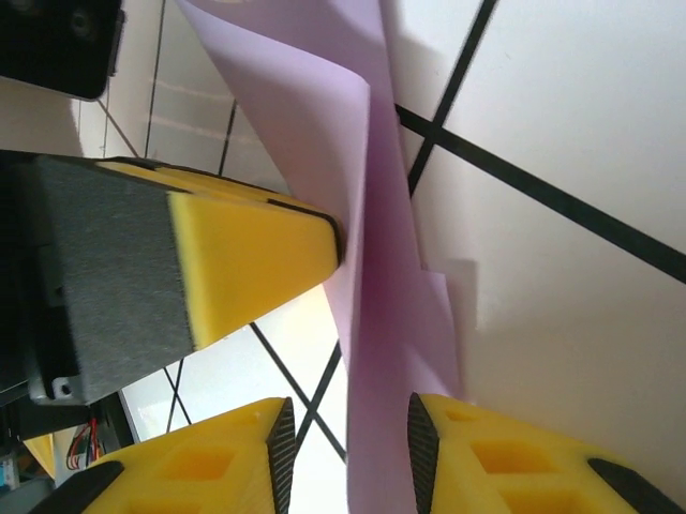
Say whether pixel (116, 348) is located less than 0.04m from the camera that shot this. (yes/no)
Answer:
No
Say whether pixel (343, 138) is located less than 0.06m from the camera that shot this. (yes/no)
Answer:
No
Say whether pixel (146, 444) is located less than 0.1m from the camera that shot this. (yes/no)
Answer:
Yes
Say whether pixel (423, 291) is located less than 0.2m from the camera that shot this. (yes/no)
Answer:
Yes
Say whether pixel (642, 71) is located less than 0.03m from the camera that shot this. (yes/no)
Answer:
No
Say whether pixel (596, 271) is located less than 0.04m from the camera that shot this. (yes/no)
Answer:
No
